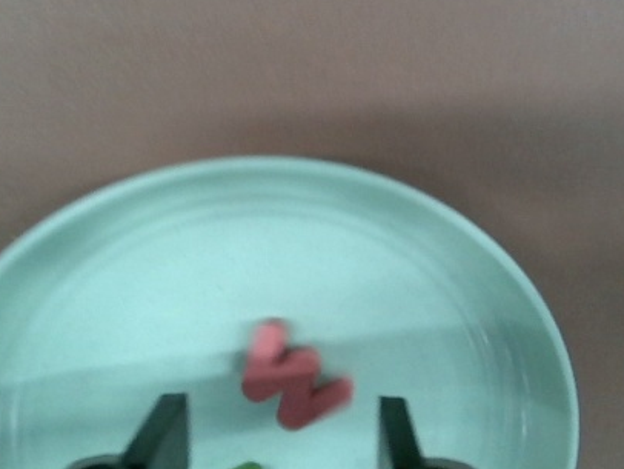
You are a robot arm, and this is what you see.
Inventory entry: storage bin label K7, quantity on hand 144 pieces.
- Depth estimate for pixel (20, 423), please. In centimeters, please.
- 18.5 centimeters
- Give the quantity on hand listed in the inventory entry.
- 144 pieces
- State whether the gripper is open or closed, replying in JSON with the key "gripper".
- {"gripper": "open"}
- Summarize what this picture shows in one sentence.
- A blurry view from above shows a gripper's two dark fingers over a pale teal dish holding a red zigzag-shaped piece, with a bit of something green at the bottom edge, all on a brownish surface.
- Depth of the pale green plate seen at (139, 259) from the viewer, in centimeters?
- 17.5 centimeters
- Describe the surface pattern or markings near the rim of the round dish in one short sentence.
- Faint concentric rings run around the inside of the rim.
